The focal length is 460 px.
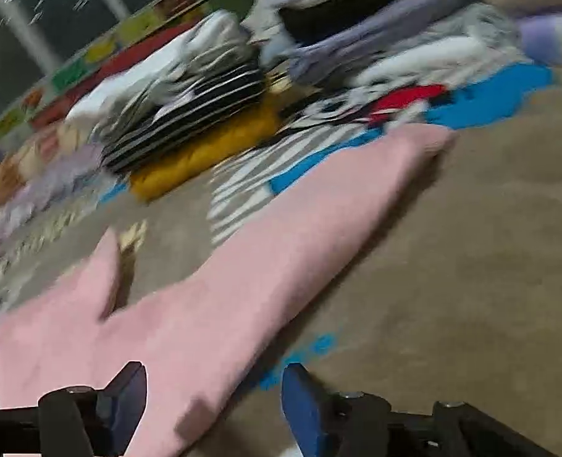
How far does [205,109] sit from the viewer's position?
456mm

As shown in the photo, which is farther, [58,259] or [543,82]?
[58,259]

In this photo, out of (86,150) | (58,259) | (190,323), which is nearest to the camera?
(190,323)

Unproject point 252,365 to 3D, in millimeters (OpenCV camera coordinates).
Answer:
(-10, 51, 167)

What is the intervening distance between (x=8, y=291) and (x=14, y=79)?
1438 mm

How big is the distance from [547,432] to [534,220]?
3.43 inches

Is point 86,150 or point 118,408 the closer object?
point 118,408

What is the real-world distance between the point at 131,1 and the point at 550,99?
1762mm

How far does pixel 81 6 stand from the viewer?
5.126 feet

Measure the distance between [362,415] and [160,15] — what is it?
1795 mm

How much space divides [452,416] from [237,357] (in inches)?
3.93

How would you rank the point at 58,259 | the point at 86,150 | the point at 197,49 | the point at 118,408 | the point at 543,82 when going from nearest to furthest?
the point at 118,408, the point at 543,82, the point at 197,49, the point at 58,259, the point at 86,150

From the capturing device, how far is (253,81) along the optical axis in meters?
0.447

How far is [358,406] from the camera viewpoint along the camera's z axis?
0.295 feet

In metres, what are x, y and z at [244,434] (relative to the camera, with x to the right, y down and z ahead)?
(-0.011, 0.071, 0.148)

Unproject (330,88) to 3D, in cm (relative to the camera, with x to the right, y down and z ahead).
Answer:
(5.8, -15.7, 49.9)

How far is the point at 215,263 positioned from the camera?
235 millimetres

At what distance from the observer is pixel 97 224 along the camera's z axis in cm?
61.0

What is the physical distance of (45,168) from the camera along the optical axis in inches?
53.34

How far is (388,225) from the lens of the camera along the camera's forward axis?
0.686ft

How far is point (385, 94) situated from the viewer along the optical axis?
1.294ft

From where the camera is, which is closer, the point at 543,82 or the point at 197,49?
the point at 543,82
